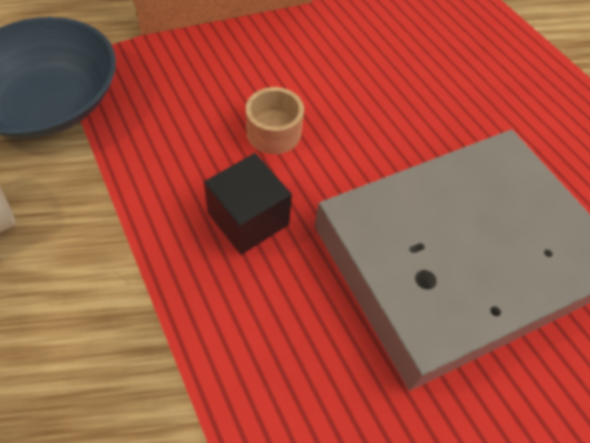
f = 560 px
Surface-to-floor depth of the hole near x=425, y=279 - 0.011m
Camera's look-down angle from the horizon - 59°
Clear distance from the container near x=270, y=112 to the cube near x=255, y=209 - 0.025m
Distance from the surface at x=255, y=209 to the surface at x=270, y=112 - 0.096m
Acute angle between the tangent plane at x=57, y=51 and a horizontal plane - 46°
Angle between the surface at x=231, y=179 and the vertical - 90°
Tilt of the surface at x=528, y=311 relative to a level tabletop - 0°
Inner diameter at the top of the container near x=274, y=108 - 0.029m
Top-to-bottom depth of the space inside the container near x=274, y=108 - 0.018m
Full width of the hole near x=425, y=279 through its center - 0.010m
